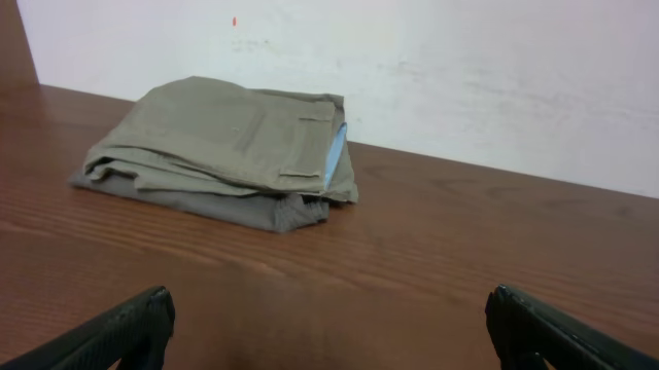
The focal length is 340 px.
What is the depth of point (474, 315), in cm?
31.9
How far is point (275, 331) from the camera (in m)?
0.27
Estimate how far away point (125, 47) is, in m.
0.56
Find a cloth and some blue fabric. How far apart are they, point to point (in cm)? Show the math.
Cloth: pixel (278, 214), depth: about 37.1 cm
Blue fabric: pixel (340, 139), depth: about 49.3 cm
Gap across the image: about 12.3 cm
Depth gap = 49.3 - 37.1 = 12.2 cm
Straight-line distance = sqrt(gap across the image^2 + depth gap^2) = sqrt(12.3^2 + 12.2^2) = 17.3 cm
